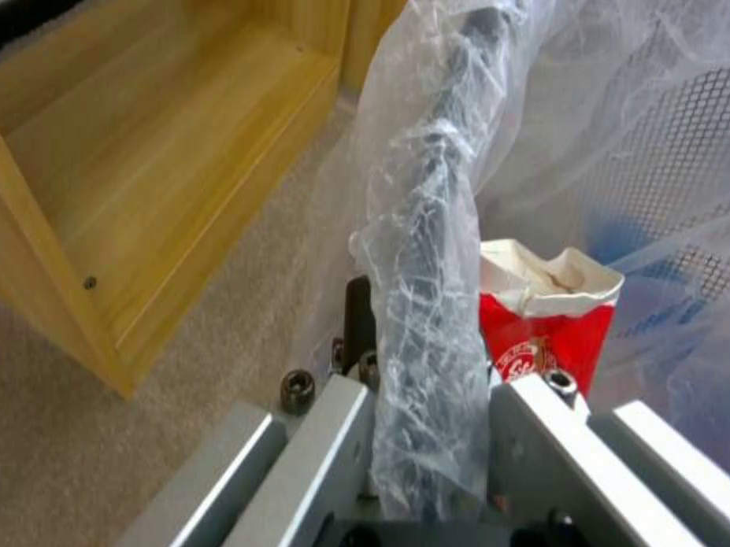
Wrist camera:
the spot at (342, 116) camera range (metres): 0.828
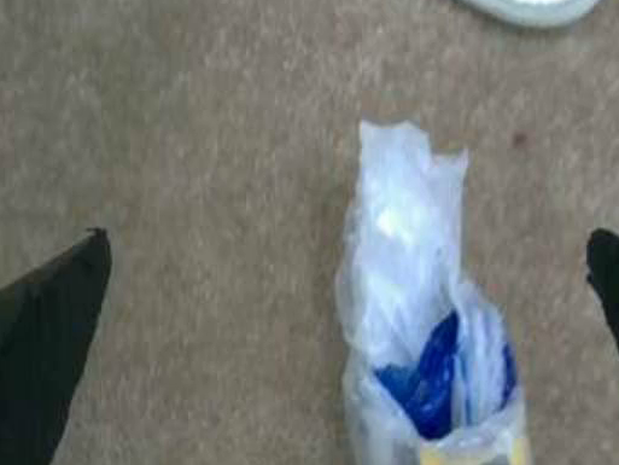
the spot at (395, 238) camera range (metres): 0.249
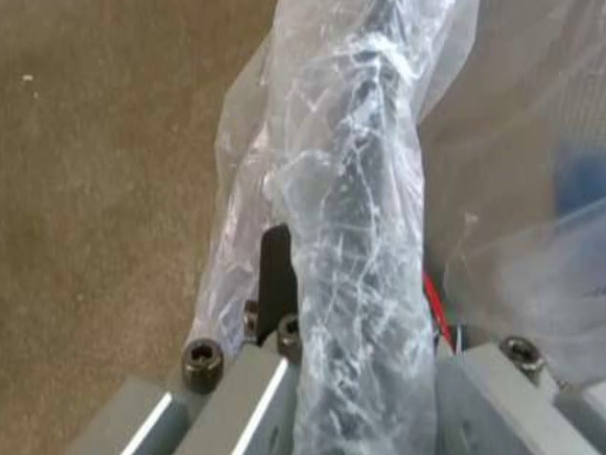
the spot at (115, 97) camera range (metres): 0.620
